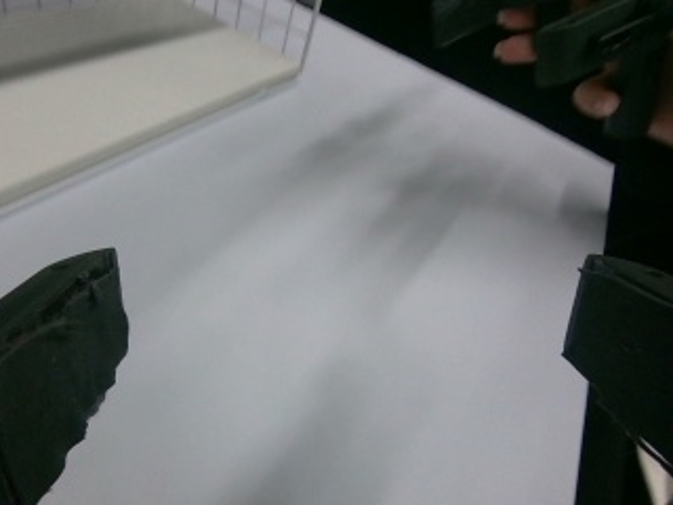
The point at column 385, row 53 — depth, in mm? 506 mm
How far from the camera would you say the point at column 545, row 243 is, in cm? 33.1 cm
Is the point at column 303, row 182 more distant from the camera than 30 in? no
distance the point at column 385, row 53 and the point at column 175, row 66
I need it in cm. 26.3 cm
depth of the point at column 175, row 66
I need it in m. 0.325 m
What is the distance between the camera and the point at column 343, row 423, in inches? 7.3 in
